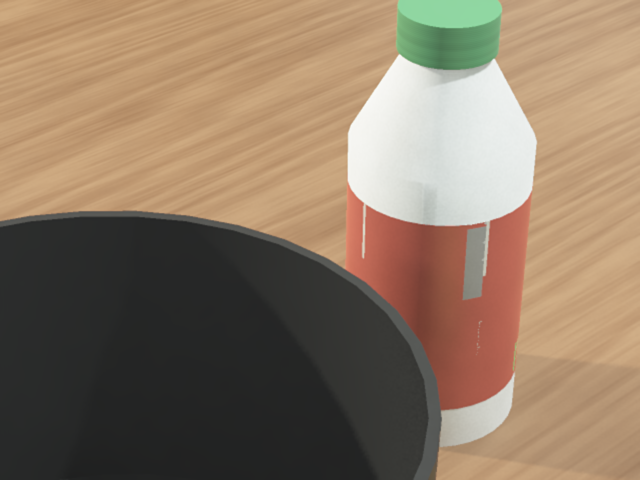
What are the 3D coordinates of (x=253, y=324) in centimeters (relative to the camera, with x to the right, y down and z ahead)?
(-1.9, 2.4, 43.2)

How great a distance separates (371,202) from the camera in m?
0.457

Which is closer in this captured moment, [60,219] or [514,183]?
[60,219]

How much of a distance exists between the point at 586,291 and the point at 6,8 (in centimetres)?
36.1

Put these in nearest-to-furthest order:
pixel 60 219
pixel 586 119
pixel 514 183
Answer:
pixel 60 219 < pixel 514 183 < pixel 586 119

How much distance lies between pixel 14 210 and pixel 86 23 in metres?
0.180

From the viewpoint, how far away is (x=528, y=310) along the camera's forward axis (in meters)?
0.560

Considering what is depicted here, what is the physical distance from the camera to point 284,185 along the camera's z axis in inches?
24.98

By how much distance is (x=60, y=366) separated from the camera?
1.473 ft

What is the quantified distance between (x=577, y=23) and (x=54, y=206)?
29.7 cm

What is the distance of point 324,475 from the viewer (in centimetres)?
43.9

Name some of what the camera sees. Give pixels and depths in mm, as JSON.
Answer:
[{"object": "bottle", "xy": [447, 204], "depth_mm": 446}]

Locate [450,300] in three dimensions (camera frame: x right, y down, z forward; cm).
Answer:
(3.9, 1.8, 46.4)

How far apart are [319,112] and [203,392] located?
0.261 m

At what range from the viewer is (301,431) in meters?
0.439

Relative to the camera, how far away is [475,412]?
0.491 m

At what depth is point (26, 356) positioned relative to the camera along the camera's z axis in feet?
1.456
